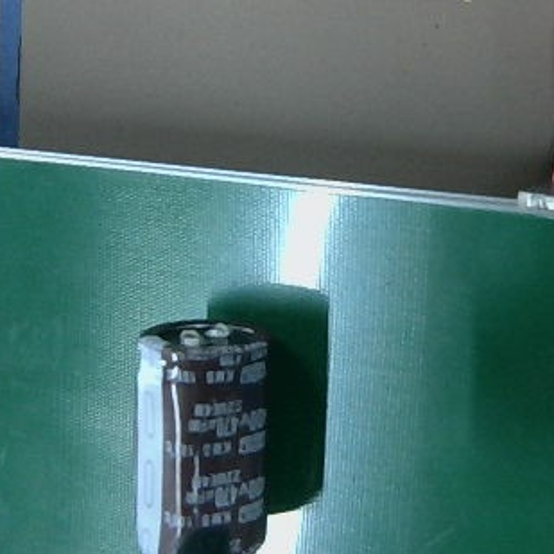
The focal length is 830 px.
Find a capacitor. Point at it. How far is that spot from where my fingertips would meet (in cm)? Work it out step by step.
Where the fingertips would meet: pixel (452, 550), depth ≈ 16.0 cm
Capacitor: pixel (199, 450), depth ≈ 18.9 cm
Ahead = object depth - fingertip depth = 18.9 - 16.0 = 2.9 cm
Right of the fingertips ≈ -5.6 cm
Down from the fingertips ≈ -1.2 cm
Distance = √(ahead² + right² + down²) = √(2.9² + (-5.6)² + (-1.2)²) = 6.4 cm
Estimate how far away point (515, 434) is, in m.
0.185
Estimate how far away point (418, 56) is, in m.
0.251
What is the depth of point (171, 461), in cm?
19.0
